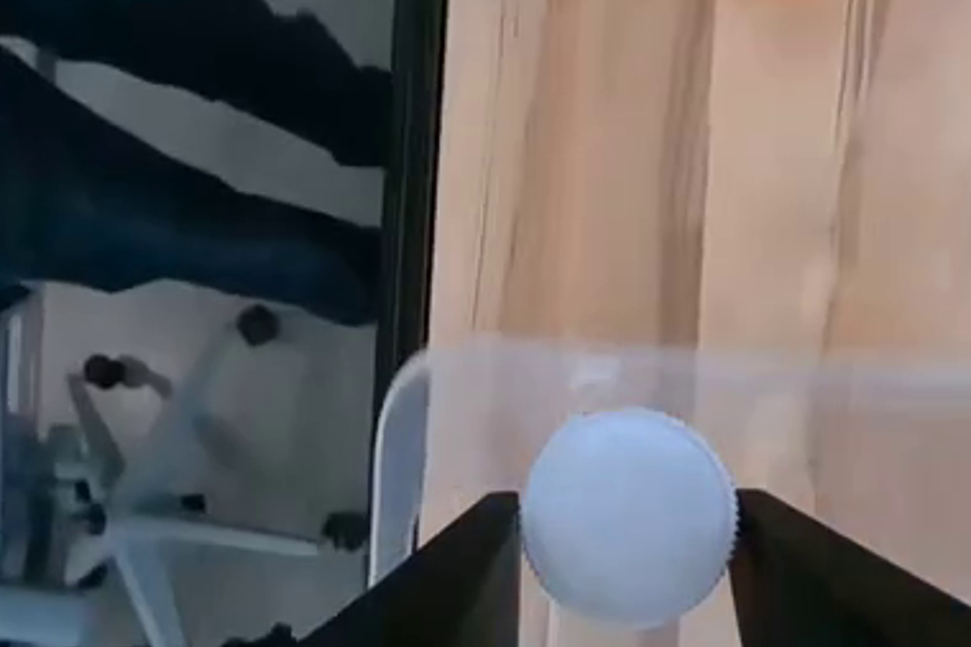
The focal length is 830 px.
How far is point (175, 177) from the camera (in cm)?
87.7
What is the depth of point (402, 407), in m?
0.291
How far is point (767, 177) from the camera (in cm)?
23.8
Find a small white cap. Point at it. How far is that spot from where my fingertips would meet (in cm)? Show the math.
Where the fingertips would meet: pixel (639, 524), depth ≈ 10.9 cm
Small white cap: pixel (629, 487), depth ≈ 9.7 cm
Forward = object depth − fingertip depth = 9.7 − 10.9 = -1.2 cm
Right of the fingertips ≈ -0.2 cm
Down from the fingertips ≈ -0.6 cm
Distance = √(forward² + right² + down²) = √((-1.2)² + (-0.2)² + (-0.6)²) = 1.4 cm
